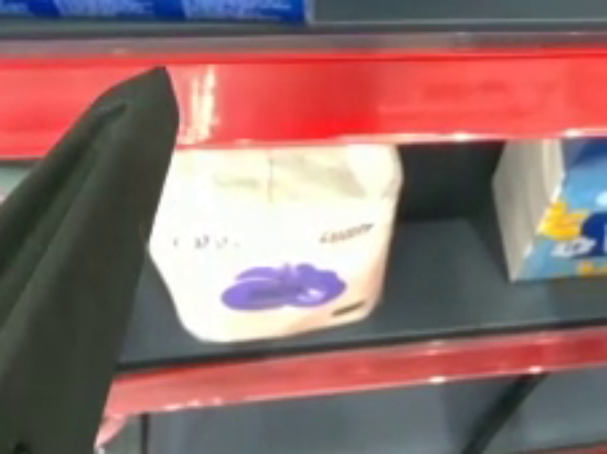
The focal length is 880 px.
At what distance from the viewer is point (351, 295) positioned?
25.39 inches

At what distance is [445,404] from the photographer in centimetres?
106.6

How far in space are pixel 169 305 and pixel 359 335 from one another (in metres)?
0.15

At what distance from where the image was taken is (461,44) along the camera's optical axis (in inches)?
12.02

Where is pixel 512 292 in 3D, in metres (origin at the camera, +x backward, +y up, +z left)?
(-0.700, -0.053, -0.170)

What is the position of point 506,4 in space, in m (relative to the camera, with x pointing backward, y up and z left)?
(-0.312, 0.083, -0.075)

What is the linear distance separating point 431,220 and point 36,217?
63.8cm

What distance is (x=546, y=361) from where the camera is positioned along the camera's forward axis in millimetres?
712

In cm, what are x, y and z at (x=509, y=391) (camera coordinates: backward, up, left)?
(-105.9, -20.0, -25.2)

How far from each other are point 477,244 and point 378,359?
0.403 feet

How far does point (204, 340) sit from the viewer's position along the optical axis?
0.70m

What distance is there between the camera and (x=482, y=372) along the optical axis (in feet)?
2.33

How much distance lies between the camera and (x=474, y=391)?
106.8cm

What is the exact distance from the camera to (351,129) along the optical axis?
1.067ft

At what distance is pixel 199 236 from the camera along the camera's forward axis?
0.56 m
